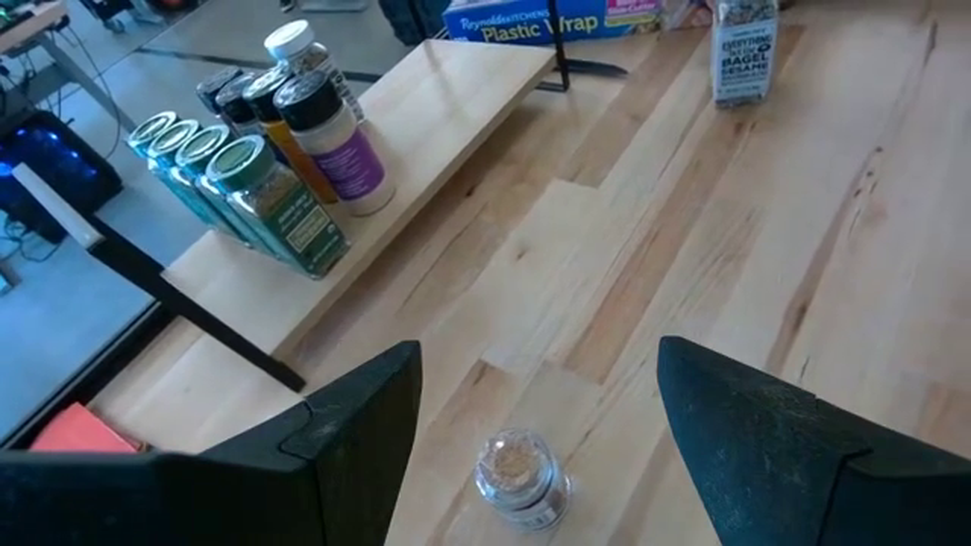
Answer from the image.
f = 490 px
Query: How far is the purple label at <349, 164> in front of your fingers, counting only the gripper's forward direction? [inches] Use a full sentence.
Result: Looking down the gripper's axis, the fingertips are behind the purple label at <349, 164> by 11.4 in.
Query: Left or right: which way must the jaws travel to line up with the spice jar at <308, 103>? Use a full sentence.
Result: To line up with the spice jar at <308, 103>, the gripper must shift left.
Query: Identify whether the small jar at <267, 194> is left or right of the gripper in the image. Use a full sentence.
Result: The small jar at <267, 194> lies to the gripper's left.
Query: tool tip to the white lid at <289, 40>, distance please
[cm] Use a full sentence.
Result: The distance from the fingertips to the white lid at <289, 40> is 44.0 cm.
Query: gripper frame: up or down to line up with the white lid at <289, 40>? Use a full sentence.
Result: In the tool frame, pointing straight at the white lid at <289, 40> requires the gripper to move up.
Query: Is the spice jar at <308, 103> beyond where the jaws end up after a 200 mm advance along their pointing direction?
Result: Yep.
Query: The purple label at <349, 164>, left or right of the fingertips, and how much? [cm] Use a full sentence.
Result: The TCP must translate sideways to align with the purple label at <349, 164>, by 11.9 cm to the left.
